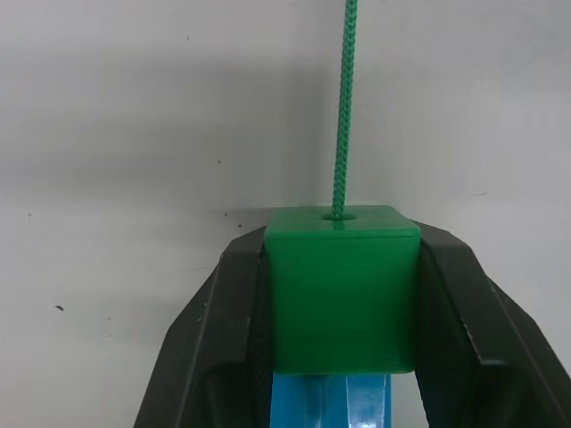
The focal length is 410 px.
Operator: Please report the distance between the lens and the dark green block at (x=343, y=290). I need it in centimetres.
Robot: 7.6
Operator: Find the depth of the spot at (x=334, y=187). I need it in centimetres.
Robot: 9.1
Operator: How far is the blue block at (x=330, y=410) from me, looking through this camera, in centimetres?
Robot: 9.1
Operator: Give me the range from the camera to the spot at (x=56, y=165). I need it in centimetres.
Robot: 10.7
Operator: Need depth of the spot at (x=506, y=164) from the camera. I need it in centimetres.
Robot: 9.9
